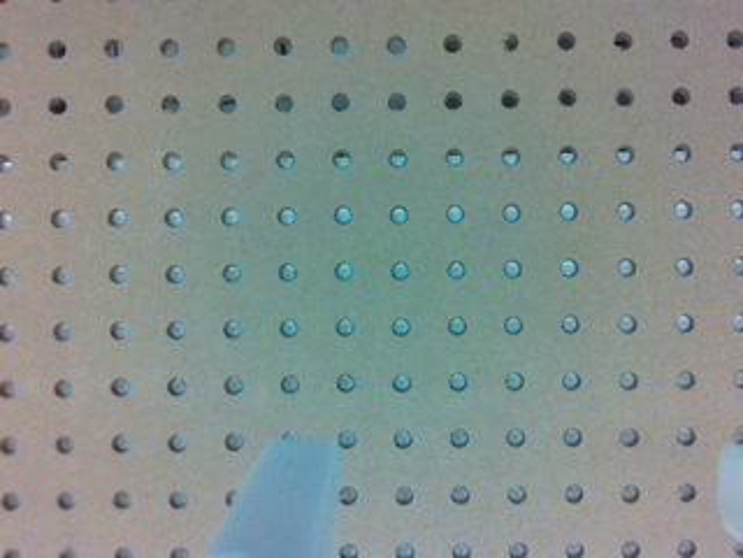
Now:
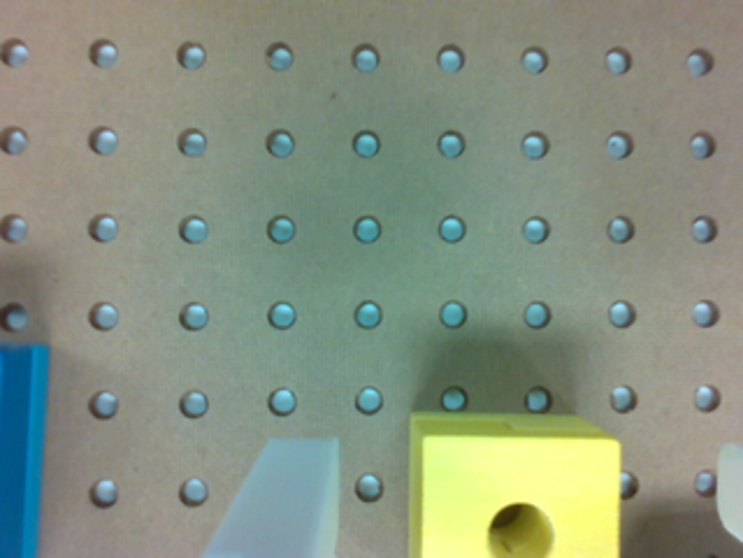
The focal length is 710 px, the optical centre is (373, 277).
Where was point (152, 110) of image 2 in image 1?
[604, 530]
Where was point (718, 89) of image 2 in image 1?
out of view
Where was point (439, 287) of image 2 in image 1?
out of view
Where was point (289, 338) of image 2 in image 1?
out of view
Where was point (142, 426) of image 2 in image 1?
out of view
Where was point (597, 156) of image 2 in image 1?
out of view
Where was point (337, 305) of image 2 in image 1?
out of view
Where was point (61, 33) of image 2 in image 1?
[545, 481]
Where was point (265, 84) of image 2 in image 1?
[676, 511]
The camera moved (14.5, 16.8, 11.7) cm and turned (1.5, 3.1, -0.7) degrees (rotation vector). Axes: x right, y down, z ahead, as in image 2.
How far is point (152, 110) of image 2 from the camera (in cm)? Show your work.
Match in image 1: (604, 530)
Lens distortion: small
Without the rotation = (604, 530) rotated by (-1.5, -3.1, 0.7) degrees = (561, 550)
Shift in y = 550 - 110 = 440 px
Pixels from centre = 550 - 277 = 273 px
Depth = (focal length * move down - pixels from centre * move ahead) / shift = (710 * 16.8 - 273 * 11.7) / 440 = (11928 - 3194.1) / 440 = 8733.9 / 440 = 19.8 cm
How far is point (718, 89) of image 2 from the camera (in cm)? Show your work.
Match in image 1: out of view, so can't triangulate
Depth: about 21.1 cm
